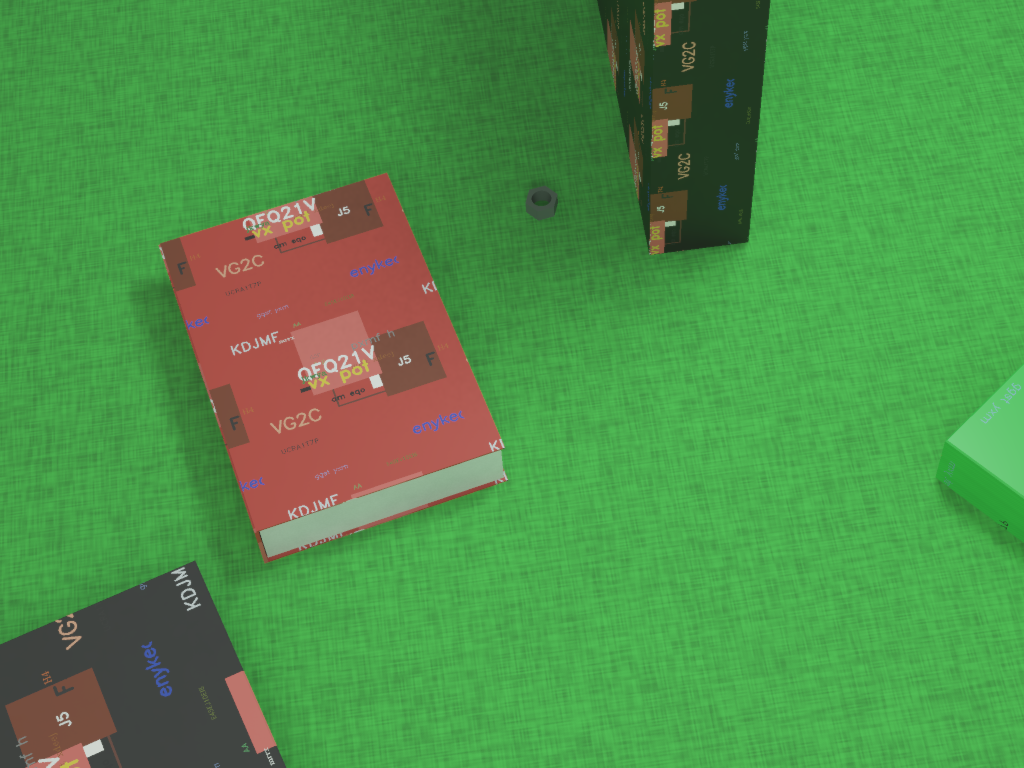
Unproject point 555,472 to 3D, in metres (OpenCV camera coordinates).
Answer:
(0.022, 0.045, 0.980)

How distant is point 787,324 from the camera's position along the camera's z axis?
1023mm

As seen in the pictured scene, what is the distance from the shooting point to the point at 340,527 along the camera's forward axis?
3.154 ft

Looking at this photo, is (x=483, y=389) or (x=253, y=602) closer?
(x=253, y=602)

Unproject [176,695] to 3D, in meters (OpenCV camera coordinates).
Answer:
(-0.153, 0.142, 0.886)

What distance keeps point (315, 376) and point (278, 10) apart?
0.291 meters

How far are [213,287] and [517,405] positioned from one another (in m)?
0.171

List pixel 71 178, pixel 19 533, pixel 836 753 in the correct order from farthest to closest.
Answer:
1. pixel 71 178
2. pixel 19 533
3. pixel 836 753

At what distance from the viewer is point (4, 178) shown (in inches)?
43.44

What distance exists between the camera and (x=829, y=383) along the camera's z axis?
1001mm

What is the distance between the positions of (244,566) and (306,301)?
0.143m

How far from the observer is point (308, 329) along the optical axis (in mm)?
996

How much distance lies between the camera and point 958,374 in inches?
39.40

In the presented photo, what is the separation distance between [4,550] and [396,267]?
246mm

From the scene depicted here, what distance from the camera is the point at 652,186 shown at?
100.2cm

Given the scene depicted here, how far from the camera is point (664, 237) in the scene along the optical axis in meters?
1.040

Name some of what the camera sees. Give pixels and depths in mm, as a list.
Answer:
- nut (539,196): 1073 mm

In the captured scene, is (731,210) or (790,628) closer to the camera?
(790,628)
